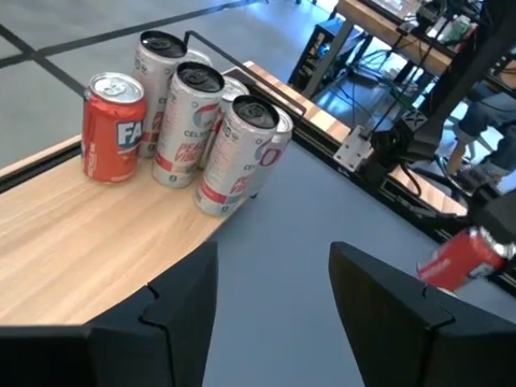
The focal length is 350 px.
Viewed from the camera, which direction does the red soda can at <471, 256> move if it trades places with the slim can at <194, 97>: left or right? Left
If the camera wanted to lean toward the red soda can at <471, 256>, which way would it lean, left or right? Right
